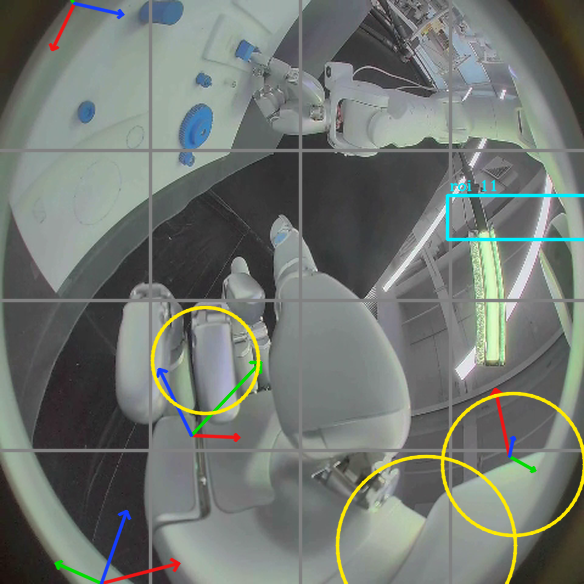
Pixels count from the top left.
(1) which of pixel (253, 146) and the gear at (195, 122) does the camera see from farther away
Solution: Pixel (253, 146)
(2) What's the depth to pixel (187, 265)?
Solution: Around 735 mm
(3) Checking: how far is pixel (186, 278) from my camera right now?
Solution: Around 718 mm
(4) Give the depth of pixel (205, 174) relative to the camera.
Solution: Around 308 mm
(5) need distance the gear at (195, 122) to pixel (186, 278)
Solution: Around 672 mm
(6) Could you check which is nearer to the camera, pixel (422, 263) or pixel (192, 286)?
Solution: Pixel (192, 286)
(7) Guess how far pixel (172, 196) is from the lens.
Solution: Around 245 mm
